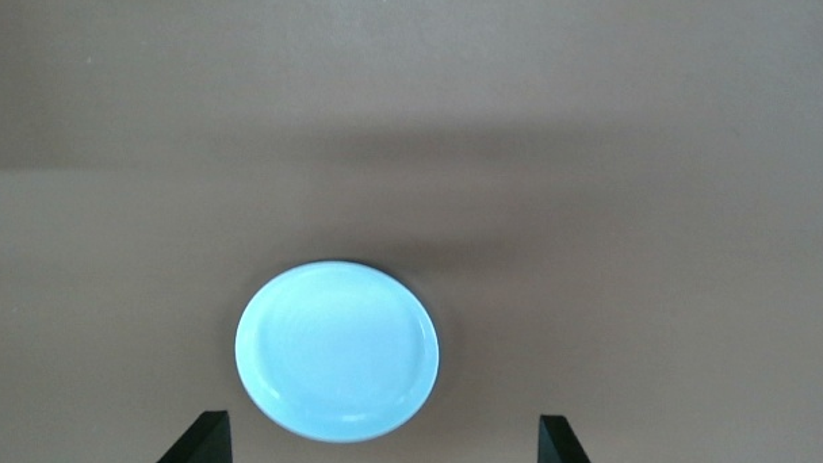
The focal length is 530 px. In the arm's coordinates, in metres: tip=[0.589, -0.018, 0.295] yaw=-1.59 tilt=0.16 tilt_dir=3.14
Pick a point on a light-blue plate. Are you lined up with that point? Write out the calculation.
Light-blue plate: at (335, 344)
Spot straight below the gripper: (407, 210)
Offset right in the image ≈ -0.070 m
Offset up in the image ≈ -0.128 m
Image right, in the arm's axes = (cos(yaw), sin(yaw)) = (cos(-1.59), sin(-1.59)) = (-0.019, -1.000)
Image up, in the arm's axes = (-sin(yaw), cos(yaw)) = (1.000, -0.019)
Move = offset right × image right + offset up × image up = -0.070 × (-0.019, -1.000) + (-0.128) × (1.000, -0.019) = (-0.127, 0.072) m
New position = tip + move = (0.589, -0.018) + (-0.127, 0.072) = (0.462, 0.054) m
Length of the move = √((-0.127)² + 0.072²) = 0.146 m
Lined up (within 0.02 m)? 0.146 ≥ 0.02, so no
